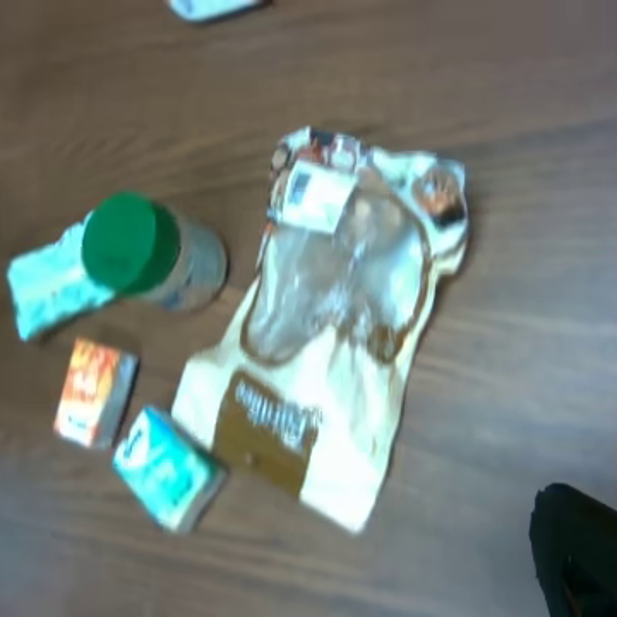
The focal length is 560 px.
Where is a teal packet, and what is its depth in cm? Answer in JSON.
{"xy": [172, 472], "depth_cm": 37.5}
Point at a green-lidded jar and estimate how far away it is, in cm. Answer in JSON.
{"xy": [153, 254], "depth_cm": 34.4}
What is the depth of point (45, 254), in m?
0.47
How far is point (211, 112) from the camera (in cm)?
45.2
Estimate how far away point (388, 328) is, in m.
0.33
